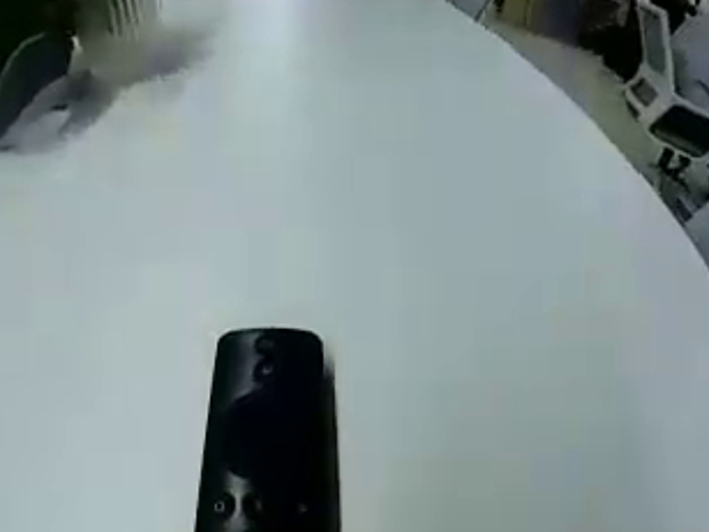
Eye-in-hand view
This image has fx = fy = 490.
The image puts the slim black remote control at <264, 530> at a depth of 10.7 centimetres.
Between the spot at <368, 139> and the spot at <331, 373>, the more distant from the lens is the spot at <368, 139>.
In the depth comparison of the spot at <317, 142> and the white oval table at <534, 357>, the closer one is the white oval table at <534, 357>.
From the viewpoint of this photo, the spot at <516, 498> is 14.5 centimetres away.
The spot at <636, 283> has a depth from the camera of 24.0 centimetres.
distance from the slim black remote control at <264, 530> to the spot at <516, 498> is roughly 8.8 centimetres
